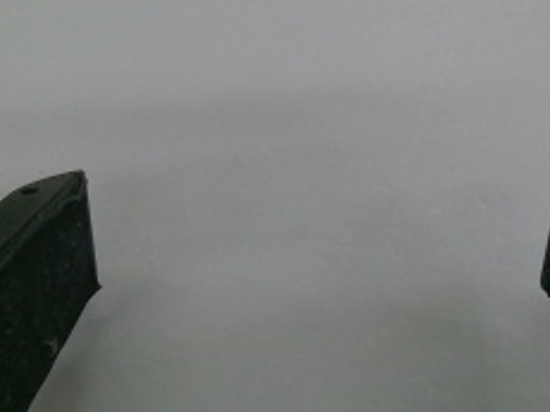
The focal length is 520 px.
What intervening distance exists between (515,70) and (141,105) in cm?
11.4

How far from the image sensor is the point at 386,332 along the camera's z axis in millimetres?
117

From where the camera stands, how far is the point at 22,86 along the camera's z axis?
144 millimetres

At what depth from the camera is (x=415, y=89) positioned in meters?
0.15

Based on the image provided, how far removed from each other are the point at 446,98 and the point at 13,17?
135 millimetres

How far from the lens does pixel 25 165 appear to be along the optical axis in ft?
0.43

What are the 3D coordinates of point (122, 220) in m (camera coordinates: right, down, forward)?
(-0.038, 0.003, 0.127)

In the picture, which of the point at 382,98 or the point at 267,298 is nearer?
the point at 267,298

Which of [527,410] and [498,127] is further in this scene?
[498,127]

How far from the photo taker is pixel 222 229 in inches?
5.00

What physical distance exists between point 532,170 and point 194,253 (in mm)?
93

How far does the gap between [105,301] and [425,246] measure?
7.7 centimetres

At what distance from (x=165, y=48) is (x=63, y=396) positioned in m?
0.10

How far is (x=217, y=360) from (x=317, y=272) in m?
0.03

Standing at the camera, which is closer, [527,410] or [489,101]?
[527,410]

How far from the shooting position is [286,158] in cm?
13.8

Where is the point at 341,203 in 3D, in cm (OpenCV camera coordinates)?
(1.7, -0.1, 13.2)

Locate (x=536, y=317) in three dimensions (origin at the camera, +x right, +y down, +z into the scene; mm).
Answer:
(60, 26, 120)

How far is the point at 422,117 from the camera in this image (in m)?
0.15

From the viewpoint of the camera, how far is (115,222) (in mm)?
127

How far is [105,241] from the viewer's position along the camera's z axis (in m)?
0.12
